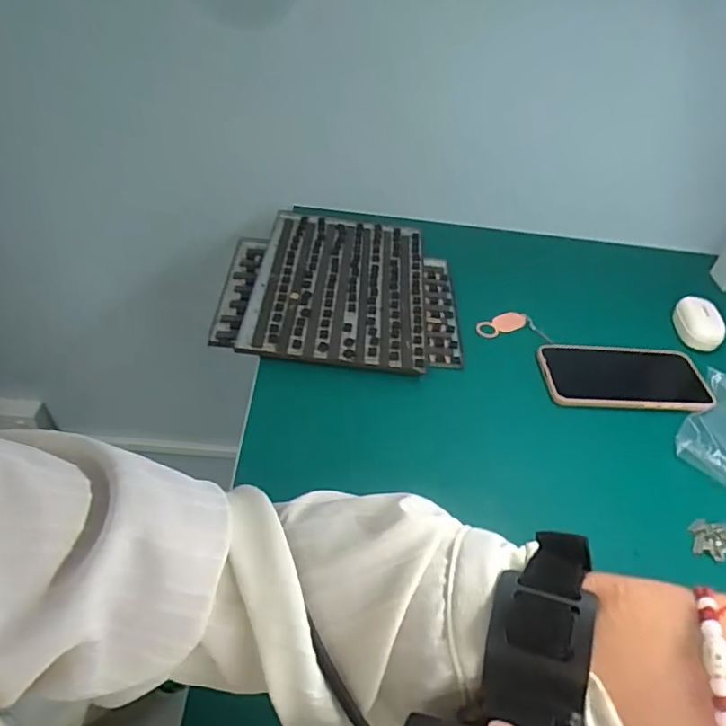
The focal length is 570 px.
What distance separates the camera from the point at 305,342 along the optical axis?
53.8 centimetres

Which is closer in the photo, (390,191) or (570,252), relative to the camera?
(390,191)

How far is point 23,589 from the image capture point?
19.0 cm

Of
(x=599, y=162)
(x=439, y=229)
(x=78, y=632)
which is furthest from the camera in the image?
(x=439, y=229)

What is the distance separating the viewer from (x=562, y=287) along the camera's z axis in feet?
2.787

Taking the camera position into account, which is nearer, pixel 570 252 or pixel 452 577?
pixel 452 577

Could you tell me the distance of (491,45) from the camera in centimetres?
36.4

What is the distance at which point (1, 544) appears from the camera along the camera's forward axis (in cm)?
18.8

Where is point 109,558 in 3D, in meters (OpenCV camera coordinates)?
(-0.090, 0.069, 0.200)

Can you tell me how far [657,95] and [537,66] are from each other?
0.645 feet

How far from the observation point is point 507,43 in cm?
37.2

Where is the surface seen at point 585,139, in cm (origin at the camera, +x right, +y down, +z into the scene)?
(22.7, -22.8, 57.8)

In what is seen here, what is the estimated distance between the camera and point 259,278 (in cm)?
60.0

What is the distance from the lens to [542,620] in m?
0.201

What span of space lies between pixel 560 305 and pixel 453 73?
0.567 meters

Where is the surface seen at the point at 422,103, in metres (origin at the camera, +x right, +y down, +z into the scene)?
(0.044, -0.192, 0.419)

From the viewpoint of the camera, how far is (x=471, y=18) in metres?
0.306

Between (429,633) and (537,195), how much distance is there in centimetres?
56.0

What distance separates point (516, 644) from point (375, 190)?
50.8cm

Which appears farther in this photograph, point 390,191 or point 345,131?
point 390,191

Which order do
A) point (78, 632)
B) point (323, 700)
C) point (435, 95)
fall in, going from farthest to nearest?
1. point (435, 95)
2. point (323, 700)
3. point (78, 632)

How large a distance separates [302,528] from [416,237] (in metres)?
0.498

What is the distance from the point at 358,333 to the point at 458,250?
32.8 cm
